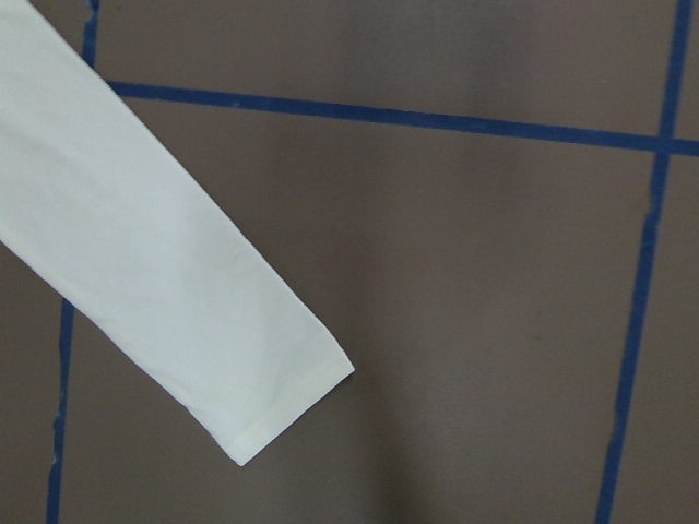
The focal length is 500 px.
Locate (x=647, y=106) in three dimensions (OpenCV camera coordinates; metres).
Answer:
(0.193, -0.100, 0.328)

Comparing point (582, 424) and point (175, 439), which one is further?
point (175, 439)

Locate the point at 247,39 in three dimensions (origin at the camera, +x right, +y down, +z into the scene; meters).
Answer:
(-0.071, -0.152, 0.348)

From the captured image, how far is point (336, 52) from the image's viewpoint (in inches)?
13.53

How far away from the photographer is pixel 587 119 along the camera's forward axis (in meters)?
0.33

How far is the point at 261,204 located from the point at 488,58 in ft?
0.60

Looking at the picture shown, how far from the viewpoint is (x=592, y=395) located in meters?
0.35

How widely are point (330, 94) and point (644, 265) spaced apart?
24.1 centimetres

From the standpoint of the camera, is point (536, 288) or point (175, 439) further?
point (175, 439)

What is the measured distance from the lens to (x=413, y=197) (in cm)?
34.7

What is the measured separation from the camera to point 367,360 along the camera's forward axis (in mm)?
359

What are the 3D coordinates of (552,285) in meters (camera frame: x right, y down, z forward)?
(0.137, 0.017, 0.343)

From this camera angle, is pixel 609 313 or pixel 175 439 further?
pixel 175 439

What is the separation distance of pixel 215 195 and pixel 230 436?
17.4cm

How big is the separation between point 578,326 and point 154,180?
313mm

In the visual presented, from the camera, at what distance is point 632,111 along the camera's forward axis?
0.33 metres

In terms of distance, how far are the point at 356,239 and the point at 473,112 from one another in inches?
4.56

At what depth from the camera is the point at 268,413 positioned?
1.197ft

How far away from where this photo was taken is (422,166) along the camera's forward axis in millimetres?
345

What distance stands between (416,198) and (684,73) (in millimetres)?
189

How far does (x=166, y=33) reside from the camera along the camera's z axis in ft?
1.16
